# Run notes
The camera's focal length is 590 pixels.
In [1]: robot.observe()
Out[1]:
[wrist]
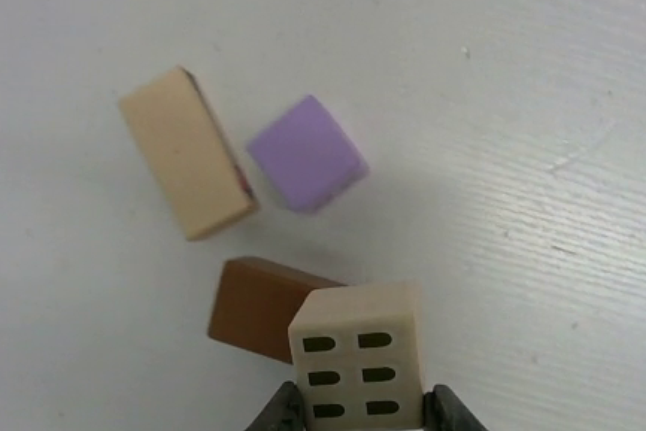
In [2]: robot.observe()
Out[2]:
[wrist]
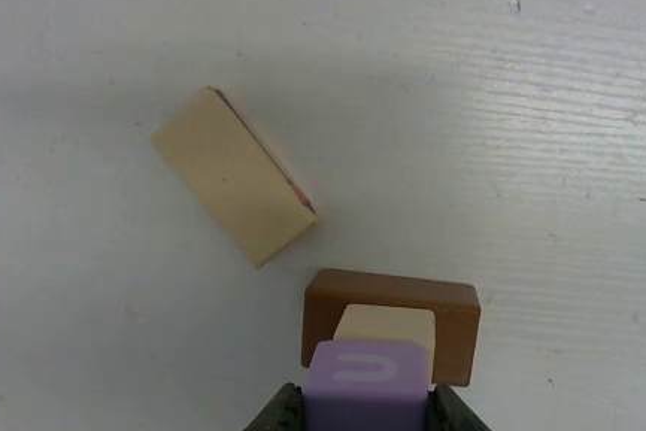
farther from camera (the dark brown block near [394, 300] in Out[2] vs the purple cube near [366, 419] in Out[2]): the dark brown block
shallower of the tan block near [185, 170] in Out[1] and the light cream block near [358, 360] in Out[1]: the light cream block
